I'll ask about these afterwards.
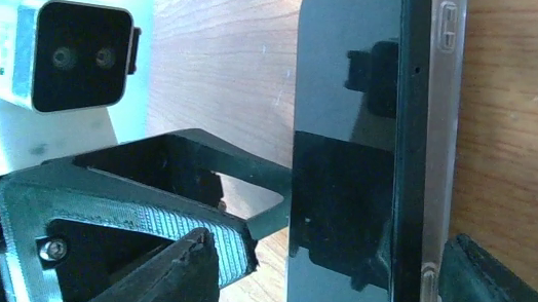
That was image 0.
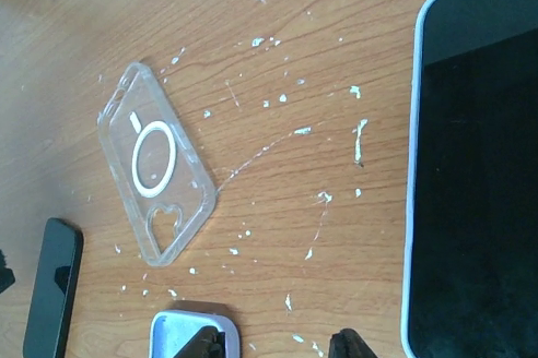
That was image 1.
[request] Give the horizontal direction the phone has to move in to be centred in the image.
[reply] right
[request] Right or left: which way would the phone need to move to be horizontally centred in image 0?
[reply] left
